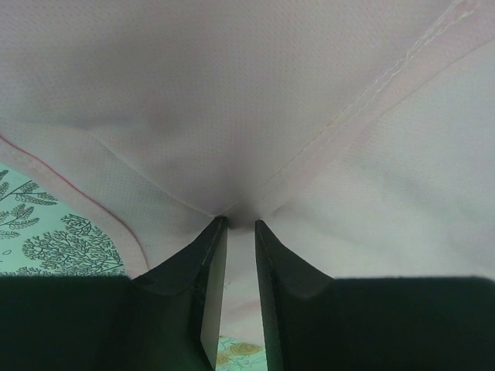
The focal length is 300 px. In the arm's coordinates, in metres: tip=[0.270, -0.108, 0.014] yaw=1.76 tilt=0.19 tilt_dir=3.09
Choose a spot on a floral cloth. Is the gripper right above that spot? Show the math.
Floral cloth: pixel (47, 239)
Spot straight below the gripper: (238, 223)
Error right in the picture ≈ -0.100 m
Error up in the picture ≈ -0.011 m
Picture right, in the arm's axes = (cos(yaw), sin(yaw)) = (cos(1.76), sin(1.76)) = (-0.188, 0.982)
Picture up, in the arm's axes = (-sin(yaw), cos(yaw)) = (-0.982, -0.188)
Move = error right × picture right + error up × picture up = -0.100 × (-0.188, 0.982) + (-0.011) × (-0.982, -0.188) = (0.030, -0.096) m
New position = tip + move = (0.270, -0.108) + (0.030, -0.096) = (0.300, -0.204) m
Length of the move = √(0.030² + (-0.096)²) = 0.101 m
Lined up (within 0.02 m)? 0.101 ≥ 0.02, so no
